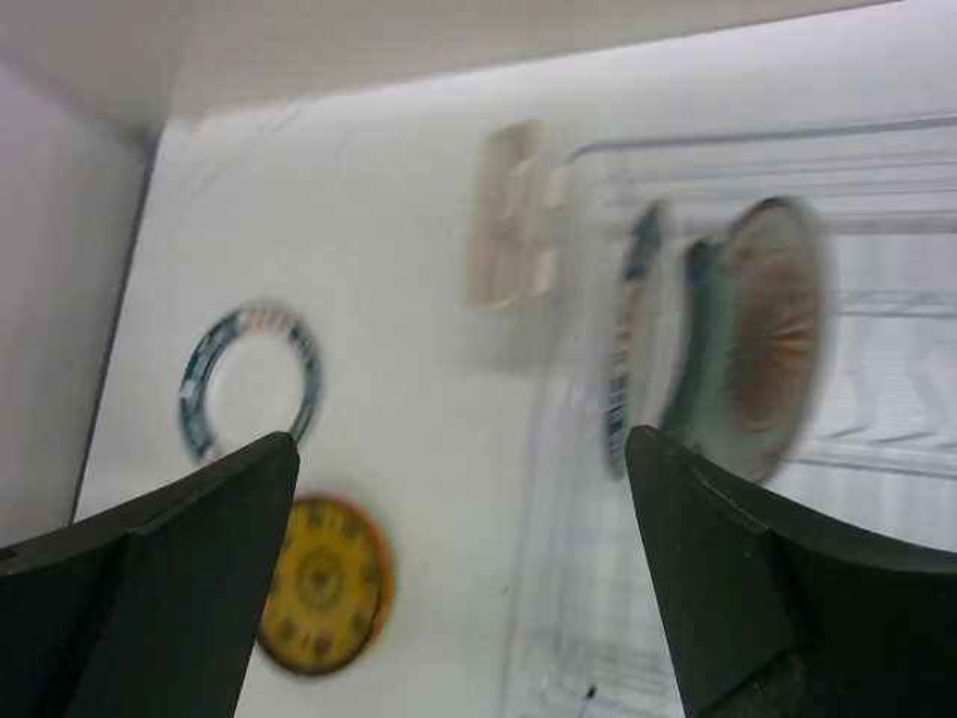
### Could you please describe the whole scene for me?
A gripper with two dark fingers is held over a white surface, seen from a wrist-mounted camera. On the left lie a white plate with a patterned dark rim and a yellow plate with a dark pattern, while on the right a pale wire rack holds several plates on edge. The image is rather blurry, and a beige object sits near the rack's upper left corner.

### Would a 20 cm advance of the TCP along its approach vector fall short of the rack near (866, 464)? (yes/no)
no

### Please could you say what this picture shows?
It shows a robot gripper's view of a white surface with two plates lying on the left and a wire rack holding more plates on the right.

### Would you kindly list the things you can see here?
I can see two dark gripper fingers, a pale wire rack holding plates, a white plate with a patterned rim, a yellow patterned plate and a beige object on a white surface.

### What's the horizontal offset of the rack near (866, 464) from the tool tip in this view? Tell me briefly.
Laterally, the rack near (866, 464) lies away from the gripper tips by 26.7 cm right.

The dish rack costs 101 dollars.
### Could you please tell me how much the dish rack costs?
101 dollars.

